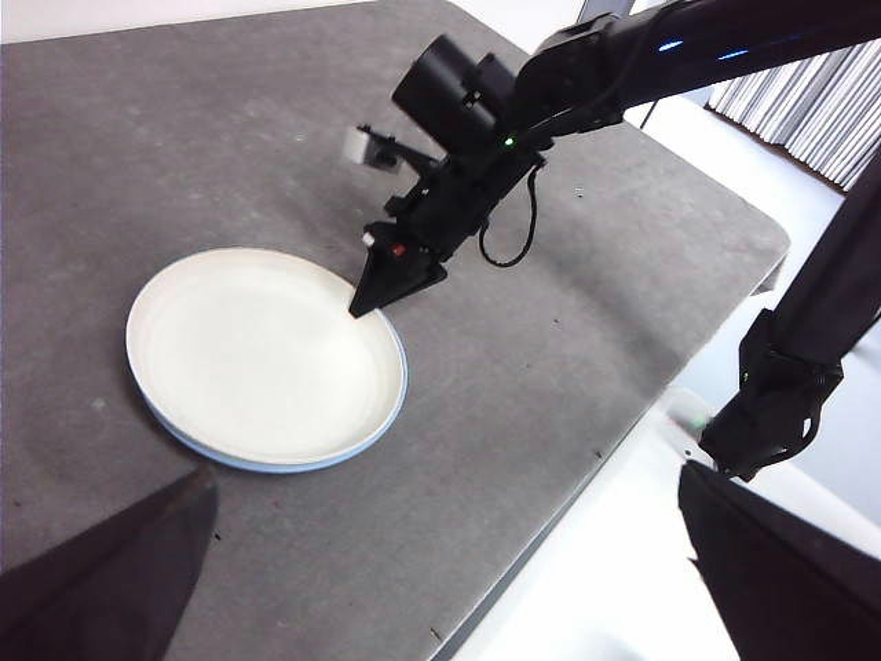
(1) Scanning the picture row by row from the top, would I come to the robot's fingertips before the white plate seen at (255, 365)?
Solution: No.
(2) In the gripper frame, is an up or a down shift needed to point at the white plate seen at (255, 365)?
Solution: It's down.
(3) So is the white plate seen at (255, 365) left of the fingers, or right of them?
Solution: Left, as far as I can tell.
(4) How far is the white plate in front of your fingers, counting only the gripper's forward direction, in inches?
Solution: About 14.0 inches.
